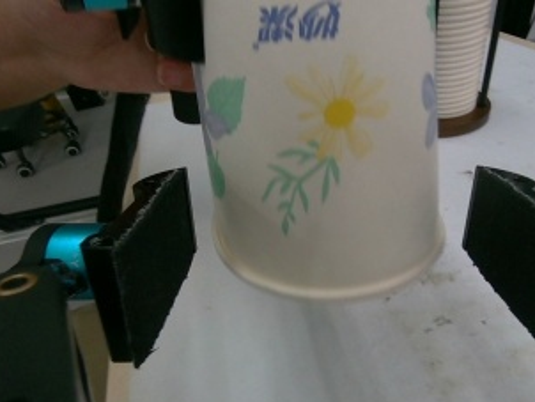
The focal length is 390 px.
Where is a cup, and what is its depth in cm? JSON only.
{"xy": [316, 75], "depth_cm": 8.4}
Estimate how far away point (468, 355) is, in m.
0.186
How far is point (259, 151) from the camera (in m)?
0.093
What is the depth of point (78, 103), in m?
2.431
